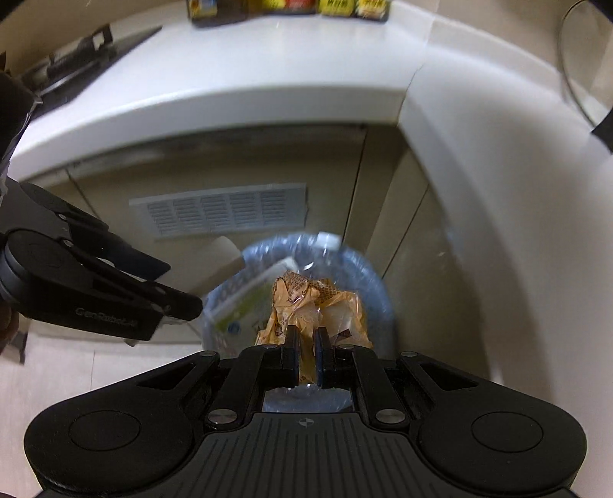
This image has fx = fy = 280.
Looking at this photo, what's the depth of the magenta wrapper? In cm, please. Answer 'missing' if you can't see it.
missing
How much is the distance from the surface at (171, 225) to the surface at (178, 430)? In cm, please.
33.8
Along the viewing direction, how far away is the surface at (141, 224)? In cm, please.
33.2
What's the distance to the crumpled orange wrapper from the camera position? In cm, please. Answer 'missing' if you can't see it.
14.0
